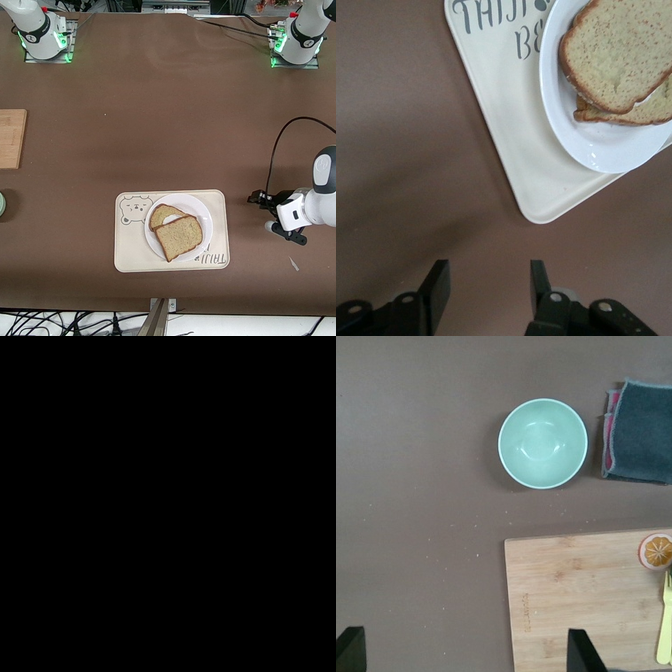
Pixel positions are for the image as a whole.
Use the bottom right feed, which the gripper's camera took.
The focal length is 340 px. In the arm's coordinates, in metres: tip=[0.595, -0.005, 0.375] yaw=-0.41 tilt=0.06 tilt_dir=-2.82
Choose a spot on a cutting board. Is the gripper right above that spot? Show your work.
Cutting board: pixel (588, 599)
Spot straight below the gripper: (494, 512)
Gap right in the picture ≈ 0.147 m
Gap up in the picture ≈ -0.138 m
Picture right, in the arm's axes = (cos(yaw), sin(yaw)) = (cos(-0.41), sin(-0.41)) = (0.917, -0.399)
Picture up, in the arm's axes = (-sin(yaw), cos(yaw)) = (0.399, 0.917)
Move = gap right × picture right + gap up × picture up = 0.147 × (0.917, -0.399) + (-0.138) × (0.399, 0.917) = (0.080, -0.185) m
Goal = tip + move = (0.595, -0.005) + (0.080, -0.185) = (0.675, -0.190) m
Length of the move = √(0.080² + (-0.185)²) = 0.202 m
Lined up (within 0.02 m)? 0.202 ≥ 0.02, so no
